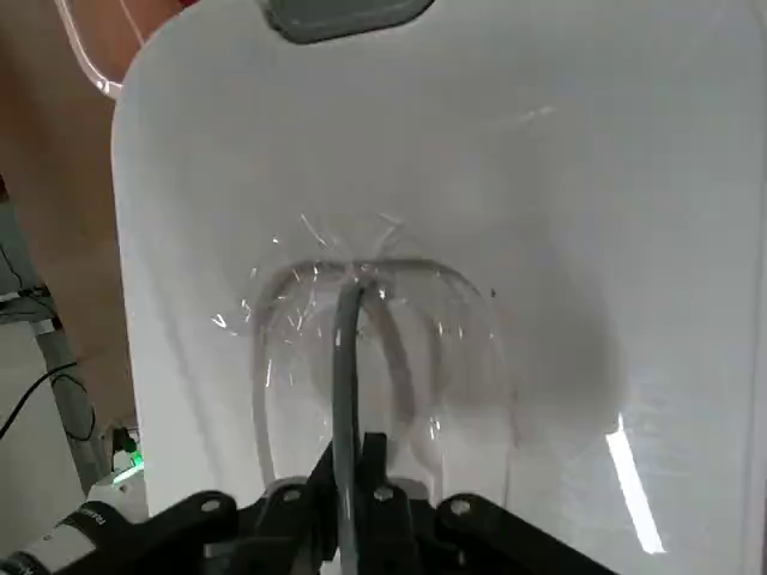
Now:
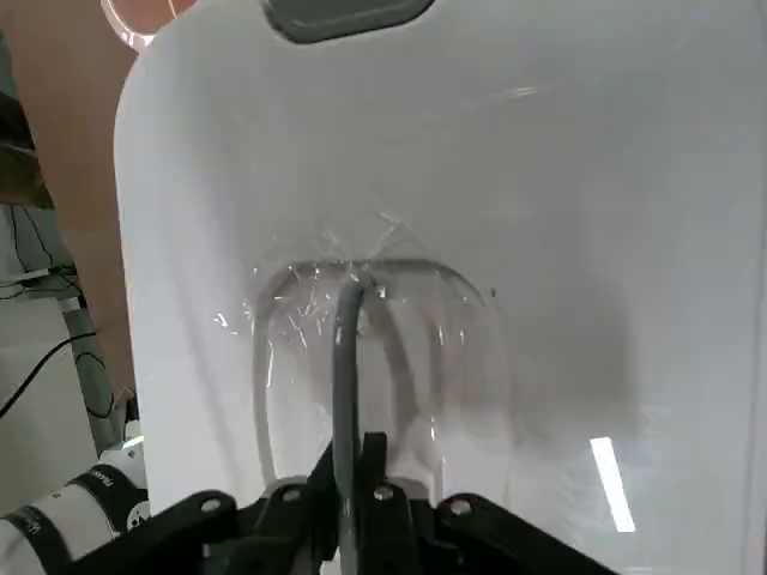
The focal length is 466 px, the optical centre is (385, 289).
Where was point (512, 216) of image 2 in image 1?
[494, 278]
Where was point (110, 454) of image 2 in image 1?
[100, 490]
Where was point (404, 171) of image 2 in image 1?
[391, 238]
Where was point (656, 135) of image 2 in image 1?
[622, 204]
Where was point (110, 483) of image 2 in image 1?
[103, 521]
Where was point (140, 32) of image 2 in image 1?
[114, 81]
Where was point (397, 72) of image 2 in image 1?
[380, 147]
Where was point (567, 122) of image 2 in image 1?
[541, 193]
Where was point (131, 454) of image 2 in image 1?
[123, 489]
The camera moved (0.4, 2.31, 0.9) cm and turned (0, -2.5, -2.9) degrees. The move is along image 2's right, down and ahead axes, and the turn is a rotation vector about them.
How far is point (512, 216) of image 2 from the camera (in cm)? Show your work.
Match in image 1: (494, 278)
Lens distortion: small
Corrected for the turn = (494, 278) rotated by (0, 2.5, 2.9) degrees = (516, 284)
Shift in y = 284 − 216 = 68 px
Pixels from centre = 284 − 289 = -5 px
Depth = (focal length × move down − pixels from centre × move ahead) ÷ shift = (466 × 2.31 − (-5) × 0.9) ÷ 68 = (1076.46 − (-4.5)) ÷ 68 = 1080.96 ÷ 68 = 15.9 cm
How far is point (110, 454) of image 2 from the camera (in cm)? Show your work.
Match in image 1: (100, 490)
Lens distortion: small
Corrected for the turn = (100, 490) rotated by (0, 2.5, 2.9) degrees = (118, 471)
Shift in y = 471 − 454 = 17 px
Pixels from centre = 471 − 289 = 182 px
Depth = (focal length × move down − pixels from centre × move ahead) ÷ shift = (466 × 2.31 − 182 × 0.9) ÷ 17 = (1076.46 − 163.8) ÷ 17 = 912.66 ÷ 17 = 53.7 cm
